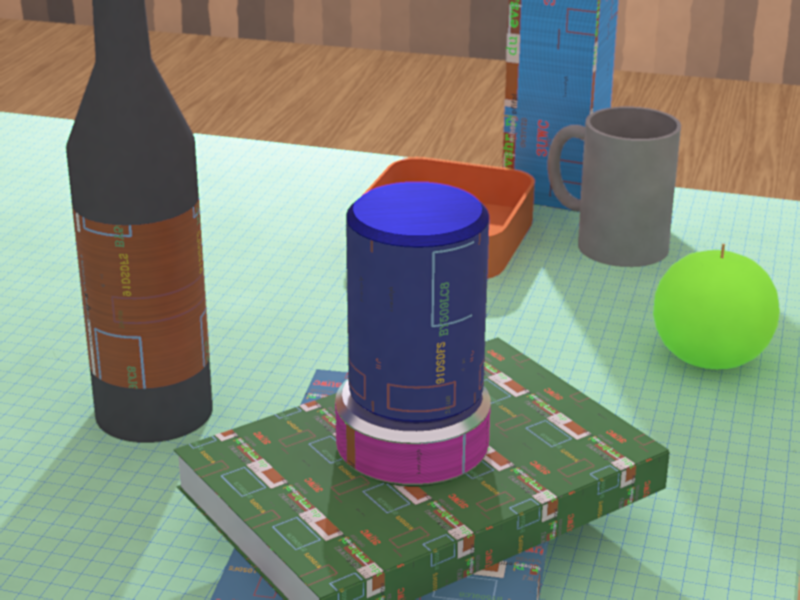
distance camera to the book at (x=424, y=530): 0.757 meters
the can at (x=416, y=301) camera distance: 0.743 meters
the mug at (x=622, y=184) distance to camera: 1.115 meters
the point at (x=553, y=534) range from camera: 0.793 meters
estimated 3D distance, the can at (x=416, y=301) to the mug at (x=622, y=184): 0.414 meters
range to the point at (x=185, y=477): 0.824 meters
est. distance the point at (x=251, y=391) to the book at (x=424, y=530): 0.257 meters
